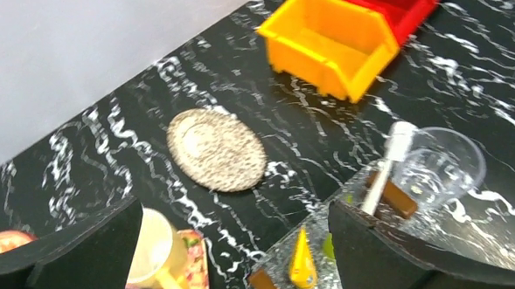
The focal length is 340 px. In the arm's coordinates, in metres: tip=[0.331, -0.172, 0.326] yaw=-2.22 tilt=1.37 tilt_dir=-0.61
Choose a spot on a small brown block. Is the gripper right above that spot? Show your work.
Small brown block: pixel (391, 195)
Going straight down, the gripper lands at: (276, 286)
Offset right in the image ≈ 0.129 m
Offset up in the image ≈ 0.092 m
Image right, in the arm's axes = (cos(yaw), sin(yaw)) = (cos(-2.22), sin(-2.22)) = (-0.605, -0.797)
Image up, in the arm's axes = (-sin(yaw), cos(yaw)) = (0.797, -0.605)
Move = offset right × image right + offset up × image up = 0.129 × (-0.605, -0.797) + 0.092 × (0.797, -0.605) = (-0.005, -0.158) m
Goal = tip + move = (0.331, -0.172) + (-0.005, -0.158) = (0.326, -0.330) m
Distance to move = √((-0.005)² + (-0.158)²) = 0.158 m
Lined up (within 0.02 m)? 0.158 ≥ 0.02, so no
